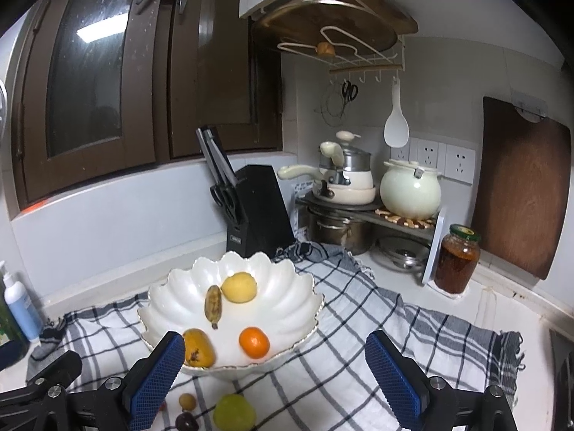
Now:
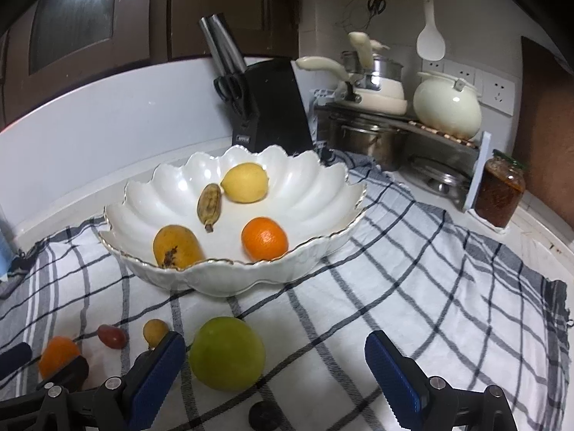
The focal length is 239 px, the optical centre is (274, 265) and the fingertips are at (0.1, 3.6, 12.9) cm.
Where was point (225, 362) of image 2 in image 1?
[232, 417]
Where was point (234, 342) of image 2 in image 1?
[238, 407]
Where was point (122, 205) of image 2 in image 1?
[149, 306]
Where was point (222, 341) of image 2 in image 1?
[231, 407]
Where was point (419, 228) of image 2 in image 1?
[374, 314]
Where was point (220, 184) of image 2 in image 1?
[220, 287]
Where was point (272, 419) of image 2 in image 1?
out of view
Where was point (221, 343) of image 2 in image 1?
[231, 408]
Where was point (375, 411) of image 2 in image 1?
out of view
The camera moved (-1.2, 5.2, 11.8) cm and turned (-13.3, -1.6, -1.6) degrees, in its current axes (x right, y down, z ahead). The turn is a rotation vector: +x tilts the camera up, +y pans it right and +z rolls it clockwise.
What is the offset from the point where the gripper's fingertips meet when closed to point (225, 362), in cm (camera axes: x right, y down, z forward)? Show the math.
Same point in image 1: (232, 417)
Lens distortion: too large to triangulate
Depth ≈ 12.5 cm
Right of the camera ≈ -2.8 cm
Down from the camera ≈ 5.5 cm
Offset = (right, down, depth) − fingertips = (-2.8, 5.5, 12.5) − (0.1, 3.6, 12.9) = (-2.9, 1.9, -0.4) cm
Would closing now pinch that exact spot? maybe
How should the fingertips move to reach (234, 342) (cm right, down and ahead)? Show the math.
Same point in image 1: (238, 407)
Lens distortion: too large to triangulate
Depth ≈ 13.1 cm
Right of the camera ≈ -2.3 cm
Down from the camera ≈ 4.4 cm
Offset = (right, down, depth) − fingertips = (-2.3, 4.4, 13.1) − (0.1, 3.6, 12.9) = (-2.4, 0.8, 0.2) cm
Would closing now pinch that exact spot? maybe
